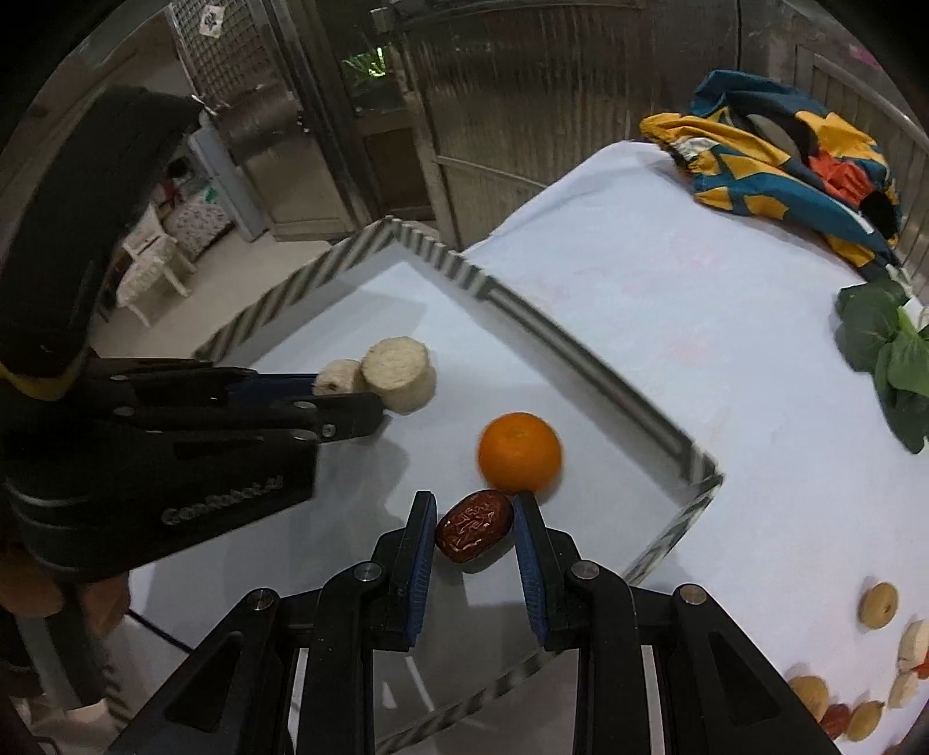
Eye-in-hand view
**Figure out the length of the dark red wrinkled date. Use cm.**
2.9 cm.

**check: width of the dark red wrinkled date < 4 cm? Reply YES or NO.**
YES.

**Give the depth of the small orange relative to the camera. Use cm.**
12.1 cm.

